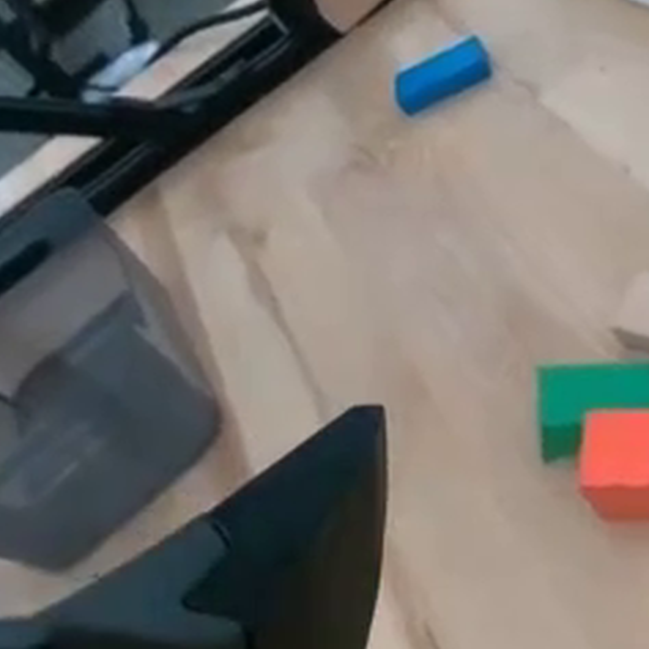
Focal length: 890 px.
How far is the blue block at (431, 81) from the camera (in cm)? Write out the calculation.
Physical span ≈ 6.0 cm
Opposite edges: (398, 98), (486, 54)
Span in the image = √((486 - 398)² + (98 - 54)²) = 98 px
Depth = focal length × physical span / span in the image = 890 × 6.0 / 98 = 54.5 cm
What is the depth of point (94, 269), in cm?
55.7
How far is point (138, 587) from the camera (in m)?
0.06
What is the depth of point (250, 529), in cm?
7.1
